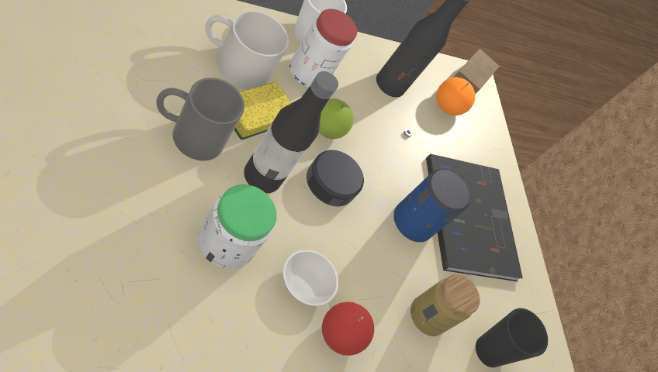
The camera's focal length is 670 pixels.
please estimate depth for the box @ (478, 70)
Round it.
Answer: approx. 50 inches
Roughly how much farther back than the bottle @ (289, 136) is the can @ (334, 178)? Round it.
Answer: approx. 5 inches
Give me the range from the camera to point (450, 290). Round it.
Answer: approx. 36 inches
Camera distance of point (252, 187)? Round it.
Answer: approx. 34 inches
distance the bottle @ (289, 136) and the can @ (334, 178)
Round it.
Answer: approx. 6 inches
